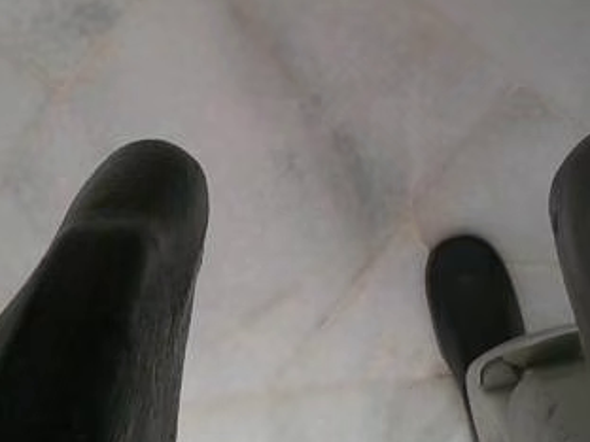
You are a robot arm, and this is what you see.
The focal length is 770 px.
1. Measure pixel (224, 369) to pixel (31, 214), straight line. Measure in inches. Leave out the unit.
8.2
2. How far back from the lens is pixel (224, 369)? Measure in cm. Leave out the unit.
65.1
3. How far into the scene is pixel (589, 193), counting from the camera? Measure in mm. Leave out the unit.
93
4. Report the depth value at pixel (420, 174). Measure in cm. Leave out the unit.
61.2
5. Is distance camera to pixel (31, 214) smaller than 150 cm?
Yes
